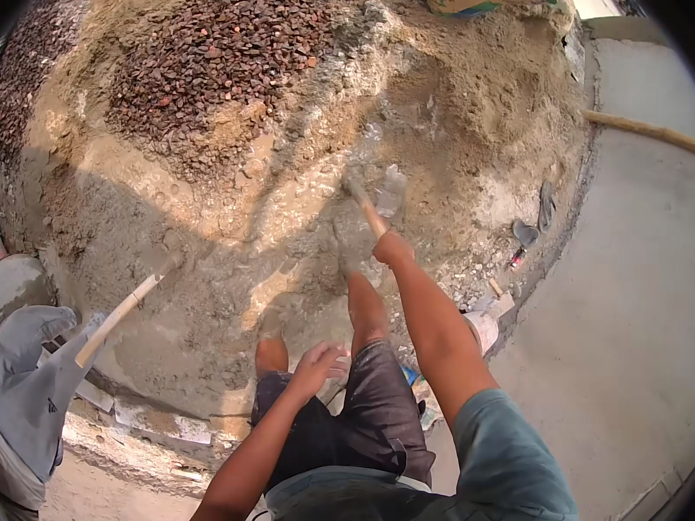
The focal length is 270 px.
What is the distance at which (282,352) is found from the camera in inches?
34.52

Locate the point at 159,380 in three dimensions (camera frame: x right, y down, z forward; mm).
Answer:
(-970, 607, 1027)

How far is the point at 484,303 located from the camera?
1.18 meters

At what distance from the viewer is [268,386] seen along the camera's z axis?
656 millimetres

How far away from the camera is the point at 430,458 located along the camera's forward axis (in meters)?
0.41

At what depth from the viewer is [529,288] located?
1.17 meters

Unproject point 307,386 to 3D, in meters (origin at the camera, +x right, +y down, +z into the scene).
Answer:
(-0.063, 0.201, 0.392)

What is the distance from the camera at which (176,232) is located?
806 millimetres

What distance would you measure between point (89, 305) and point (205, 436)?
999 mm

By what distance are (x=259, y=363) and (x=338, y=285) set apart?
0.41 metres

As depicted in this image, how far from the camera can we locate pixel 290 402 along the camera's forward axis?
37.2cm

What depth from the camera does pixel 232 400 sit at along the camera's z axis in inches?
44.71

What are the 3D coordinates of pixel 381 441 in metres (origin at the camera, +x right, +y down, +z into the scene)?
(0.071, 0.349, 0.429)

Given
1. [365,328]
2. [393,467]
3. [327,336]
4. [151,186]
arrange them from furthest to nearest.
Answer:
[327,336] → [151,186] → [365,328] → [393,467]

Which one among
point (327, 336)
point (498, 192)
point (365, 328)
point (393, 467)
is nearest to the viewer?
point (393, 467)

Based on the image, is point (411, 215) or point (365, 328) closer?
point (365, 328)

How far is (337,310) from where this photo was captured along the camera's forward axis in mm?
1081

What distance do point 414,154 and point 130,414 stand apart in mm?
1960

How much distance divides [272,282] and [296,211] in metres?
0.28

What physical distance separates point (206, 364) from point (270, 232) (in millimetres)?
698

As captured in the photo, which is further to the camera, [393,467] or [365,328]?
[365,328]

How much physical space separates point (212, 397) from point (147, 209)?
95.9cm

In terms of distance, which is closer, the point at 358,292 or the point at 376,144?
the point at 358,292
